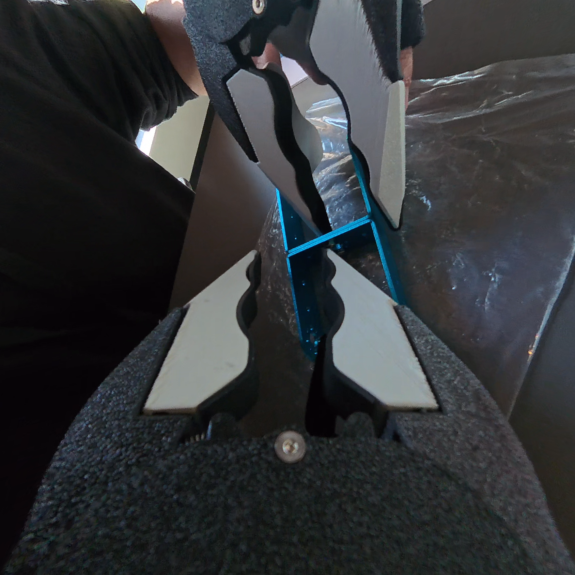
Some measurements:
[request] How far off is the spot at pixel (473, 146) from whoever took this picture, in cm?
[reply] 13.5 cm.
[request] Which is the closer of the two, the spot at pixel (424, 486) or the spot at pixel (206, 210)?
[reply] The spot at pixel (424, 486).
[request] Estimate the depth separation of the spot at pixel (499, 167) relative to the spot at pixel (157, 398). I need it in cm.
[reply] 6.1 cm.
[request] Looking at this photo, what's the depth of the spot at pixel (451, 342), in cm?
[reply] 12.7 cm.
